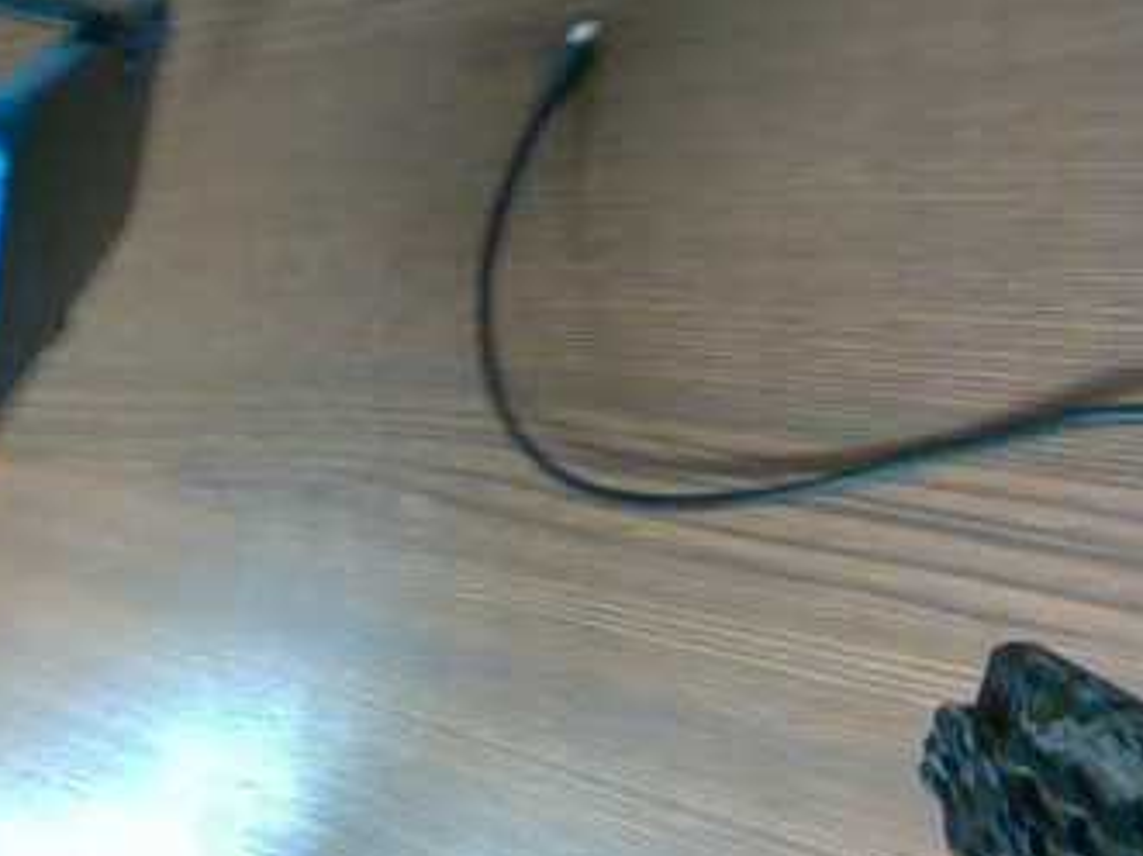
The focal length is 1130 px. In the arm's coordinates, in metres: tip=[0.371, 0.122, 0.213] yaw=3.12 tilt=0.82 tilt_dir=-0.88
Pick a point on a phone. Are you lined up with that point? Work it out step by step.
Phone: at (46, 150)
Spot straight below the gripper: (978, 540)
Error right in the image ~ -0.126 m
Error up in the image ~ 0.078 m
Image right, in the arm's axes = (cos(yaw), sin(yaw)) = (cos(3.12), sin(3.12)) = (-1.000, 0.022)
Image up, in the arm's axes = (-sin(yaw), cos(yaw)) = (-0.022, -1.000)
Move = error right * image right + error up * image up = -0.126 * (-1.000, 0.022) + 0.078 * (-0.022, -1.000) = (0.124, -0.081) m
New position = tip + move = (0.371, 0.122) + (0.124, -0.081) = (0.495, 0.041) m
Distance to move = sqrt(0.124**2 + (-0.081)**2) = 0.148 m
Lined up (within 0.02 m)? 0.148 >= 0.02, so no
